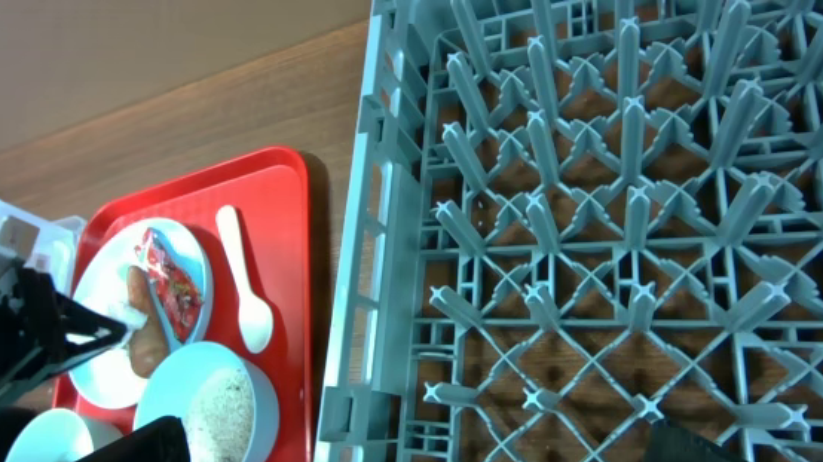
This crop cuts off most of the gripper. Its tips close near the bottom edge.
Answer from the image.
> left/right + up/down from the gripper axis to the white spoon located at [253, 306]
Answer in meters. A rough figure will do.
Go 0.14 meters to the left and 0.13 meters down.
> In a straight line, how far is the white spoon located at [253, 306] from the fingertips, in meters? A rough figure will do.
approx 0.35 meters
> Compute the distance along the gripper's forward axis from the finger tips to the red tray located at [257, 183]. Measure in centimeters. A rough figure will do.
Something like 38 centimeters.
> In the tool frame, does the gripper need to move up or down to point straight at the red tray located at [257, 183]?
In the tool frame, the vertical direction toward the red tray located at [257, 183] is down.
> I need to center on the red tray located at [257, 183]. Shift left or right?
My answer: left.
